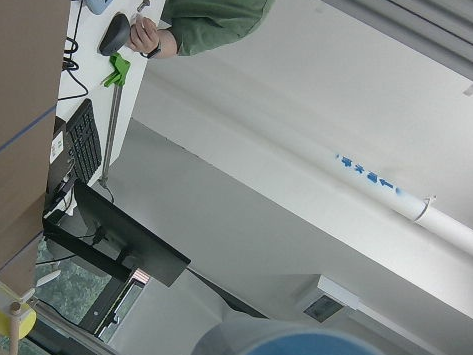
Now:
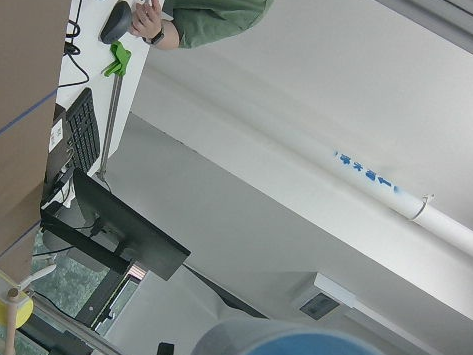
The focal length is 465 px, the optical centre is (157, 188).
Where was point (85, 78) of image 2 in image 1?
[84, 91]
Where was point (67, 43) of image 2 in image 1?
[65, 59]
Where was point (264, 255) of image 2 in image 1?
[267, 258]
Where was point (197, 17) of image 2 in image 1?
[195, 25]
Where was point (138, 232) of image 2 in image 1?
[139, 240]
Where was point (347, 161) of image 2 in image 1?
[348, 163]
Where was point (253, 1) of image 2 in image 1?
[250, 9]
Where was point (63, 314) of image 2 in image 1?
[67, 321]
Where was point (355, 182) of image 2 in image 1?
[357, 184]
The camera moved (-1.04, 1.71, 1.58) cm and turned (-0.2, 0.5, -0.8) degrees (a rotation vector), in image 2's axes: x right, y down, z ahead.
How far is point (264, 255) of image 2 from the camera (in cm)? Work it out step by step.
In image 1: (267, 258)
Lens distortion: small
With the camera's turn undone = (267, 258) rotated by (0.2, -0.5, 0.8) degrees = (262, 258)
Disparity in y = 258 − 255 = 3 px, too small to triangulate
Depth ≈ 266.7 cm
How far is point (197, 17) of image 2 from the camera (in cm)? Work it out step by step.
In image 1: (195, 25)
Lens distortion: small
With the camera's turn undone = (195, 25) rotated by (0.2, -0.5, 0.8) degrees = (193, 24)
Disparity in y = 24 − 17 = 7 px, too small to triangulate
Depth ≈ 143.6 cm
